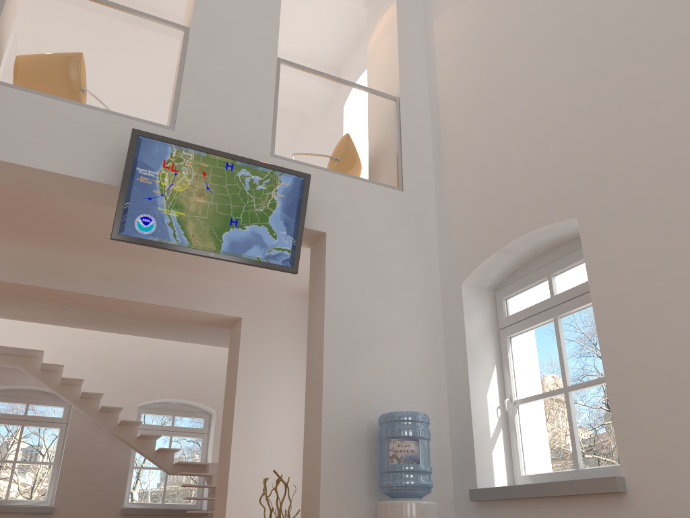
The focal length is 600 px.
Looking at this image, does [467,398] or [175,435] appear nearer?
[467,398]

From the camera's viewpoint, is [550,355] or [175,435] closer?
[550,355]

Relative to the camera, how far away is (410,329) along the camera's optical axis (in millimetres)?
5021

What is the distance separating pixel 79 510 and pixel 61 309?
128 inches

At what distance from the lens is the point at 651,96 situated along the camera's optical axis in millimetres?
3605

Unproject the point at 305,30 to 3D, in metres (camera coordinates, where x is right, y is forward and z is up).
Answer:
(-0.54, 8.24, 3.15)

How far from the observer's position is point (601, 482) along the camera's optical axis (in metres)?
3.34

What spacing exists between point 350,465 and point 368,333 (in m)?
1.03

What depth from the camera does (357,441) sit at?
4.44 metres

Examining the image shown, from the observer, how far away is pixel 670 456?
10.1ft

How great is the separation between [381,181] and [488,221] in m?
1.14

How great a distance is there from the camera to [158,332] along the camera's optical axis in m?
8.91

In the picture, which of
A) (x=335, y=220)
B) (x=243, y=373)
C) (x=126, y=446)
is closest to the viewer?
(x=335, y=220)

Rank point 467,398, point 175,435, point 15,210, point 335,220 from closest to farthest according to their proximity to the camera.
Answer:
point 467,398
point 335,220
point 15,210
point 175,435

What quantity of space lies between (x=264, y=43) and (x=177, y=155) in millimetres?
1716

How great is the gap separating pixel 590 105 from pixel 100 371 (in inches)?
339

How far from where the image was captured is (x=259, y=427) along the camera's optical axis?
6632 millimetres

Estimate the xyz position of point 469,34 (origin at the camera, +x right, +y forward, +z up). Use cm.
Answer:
(119, 569, 214)

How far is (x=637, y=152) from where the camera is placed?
3.62 m

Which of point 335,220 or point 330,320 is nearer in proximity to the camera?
point 330,320

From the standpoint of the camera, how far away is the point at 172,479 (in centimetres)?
1164

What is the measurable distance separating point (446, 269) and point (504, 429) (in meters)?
1.43

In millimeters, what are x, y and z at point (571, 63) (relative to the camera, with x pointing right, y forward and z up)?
(1634, 4305, 1410)
